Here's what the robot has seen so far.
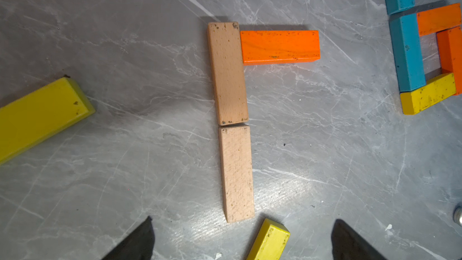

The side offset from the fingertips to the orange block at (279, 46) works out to 36 millimeters to the right.
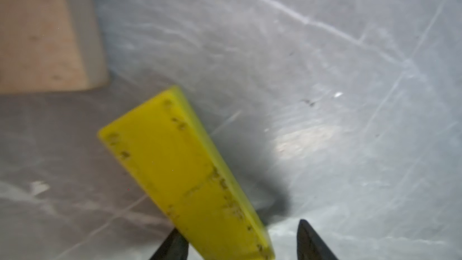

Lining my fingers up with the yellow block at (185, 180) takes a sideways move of 22 millimeters to the left.
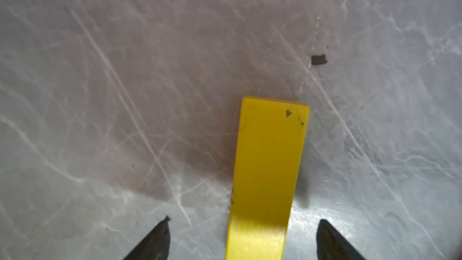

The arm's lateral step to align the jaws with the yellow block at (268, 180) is 11 millimeters to the right.
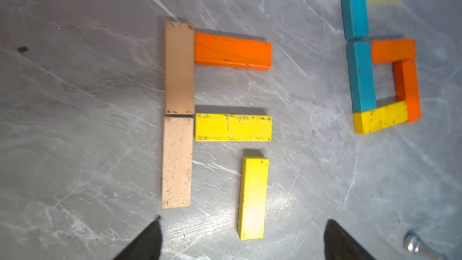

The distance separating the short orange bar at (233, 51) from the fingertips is 170 millimeters.
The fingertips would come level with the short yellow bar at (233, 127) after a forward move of 124 millimeters.
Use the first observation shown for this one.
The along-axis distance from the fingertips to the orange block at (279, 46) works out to 140 millimeters.
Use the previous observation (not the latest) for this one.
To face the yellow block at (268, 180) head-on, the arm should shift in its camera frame up.
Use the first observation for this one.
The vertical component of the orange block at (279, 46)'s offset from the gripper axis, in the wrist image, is 68 millimeters up.
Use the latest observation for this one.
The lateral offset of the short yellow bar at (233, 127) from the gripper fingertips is 13 millimeters to the left.
